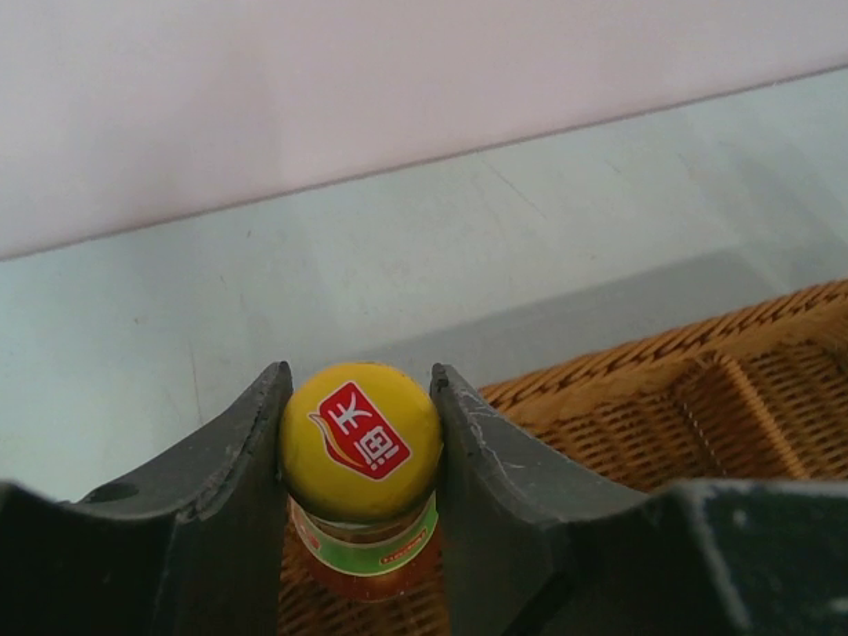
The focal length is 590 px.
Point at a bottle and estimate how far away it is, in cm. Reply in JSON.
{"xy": [360, 443], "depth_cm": 11.2}
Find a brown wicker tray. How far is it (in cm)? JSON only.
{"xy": [794, 388], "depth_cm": 35.5}
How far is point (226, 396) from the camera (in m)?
0.35
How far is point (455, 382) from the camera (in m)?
0.12
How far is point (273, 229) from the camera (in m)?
0.41
